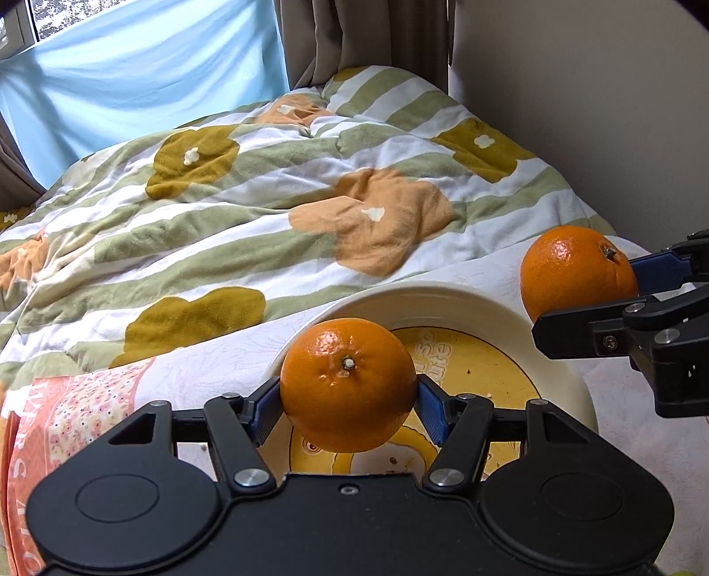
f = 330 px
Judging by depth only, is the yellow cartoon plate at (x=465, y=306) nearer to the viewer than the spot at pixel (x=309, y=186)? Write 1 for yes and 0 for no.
1
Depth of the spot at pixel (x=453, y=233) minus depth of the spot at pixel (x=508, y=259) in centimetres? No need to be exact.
27 centimetres.
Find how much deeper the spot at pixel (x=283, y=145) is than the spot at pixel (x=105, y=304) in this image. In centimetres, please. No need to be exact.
12 centimetres.
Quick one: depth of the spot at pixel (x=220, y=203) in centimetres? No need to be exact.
60 centimetres.
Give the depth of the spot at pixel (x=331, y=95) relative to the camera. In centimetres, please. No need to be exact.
89 centimetres.
